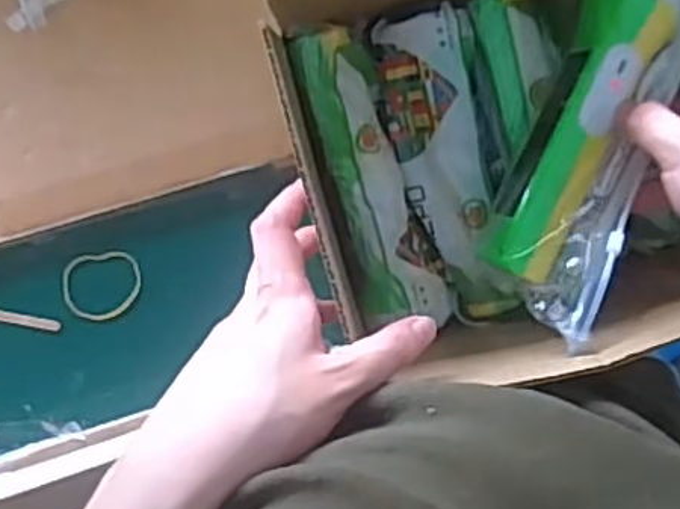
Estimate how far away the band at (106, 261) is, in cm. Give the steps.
Endpoints: (60, 286), (143, 286)
Actual size ≈ 5.3 cm
Apparent size = 143 - 60 = 83 px
Focal length ≈ 920 px
Depth = focal length * actual size / apparent size = 920 * 5.3 / 83 = 58.7 cm
